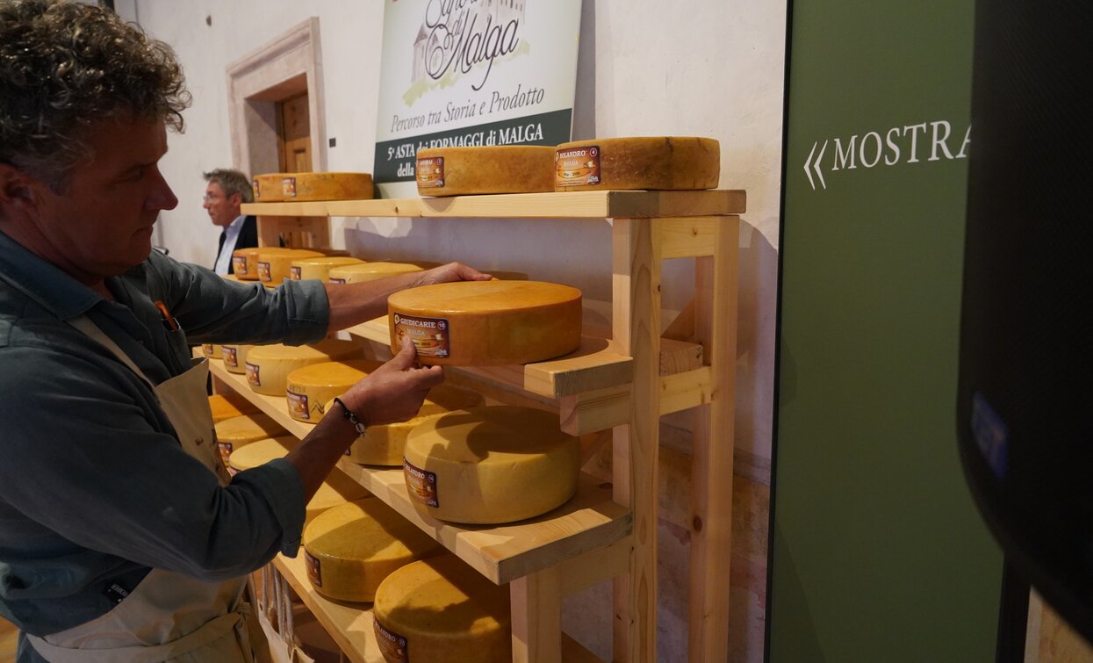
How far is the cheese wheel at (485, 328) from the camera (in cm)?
113.5
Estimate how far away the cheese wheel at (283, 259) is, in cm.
218.4
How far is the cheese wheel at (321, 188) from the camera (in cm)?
213.7
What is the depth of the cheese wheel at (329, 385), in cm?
179.9
